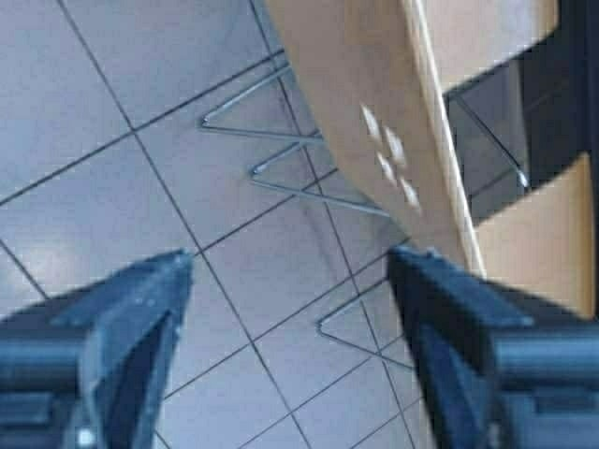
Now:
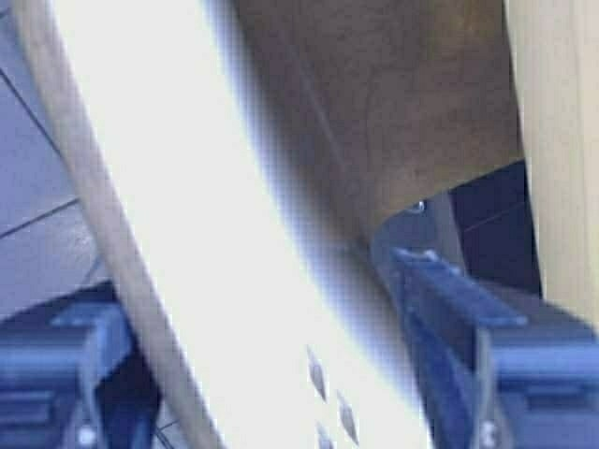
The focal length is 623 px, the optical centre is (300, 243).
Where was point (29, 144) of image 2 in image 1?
[56, 97]
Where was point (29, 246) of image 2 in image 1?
[55, 200]
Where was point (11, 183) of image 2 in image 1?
[40, 137]
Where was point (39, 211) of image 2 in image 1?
[65, 164]
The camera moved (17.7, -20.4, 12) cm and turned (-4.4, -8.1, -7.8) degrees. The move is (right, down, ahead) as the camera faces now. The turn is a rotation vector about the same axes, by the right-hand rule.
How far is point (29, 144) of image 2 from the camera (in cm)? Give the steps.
Match in image 1: (56, 97)
Lens distortion: small
Corrected for the turn = (56, 97) rotated by (4.4, 8.1, 7.8) degrees = (173, 27)
Shift in x = 173 - 29 = 144 px
Pixels from centre = 173 - 300 = -127 px
Depth = (focal length * move right - pixels from centre * move ahead) / shift = (623 * 17.7 - (-127) * 12) / 144 = (11027.1 - (-1524)) / 144 = 12551.1 / 144 = 87.2 cm
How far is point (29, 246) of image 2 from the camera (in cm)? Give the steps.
Match in image 1: (55, 200)
Lens distortion: small
Corrected for the turn = (55, 200) rotated by (4.4, 8.1, 7.8) degrees = (161, 129)
Shift in x = 161 - 29 = 132 px
Pixels from centre = 161 - 300 = -139 px
Depth = (focal length * move right - pixels from centre * move ahead) / shift = (623 * 17.7 - (-139) * 12) / 132 = (11027.1 - (-1668)) / 132 = 12695.1 / 132 = 96.2 cm
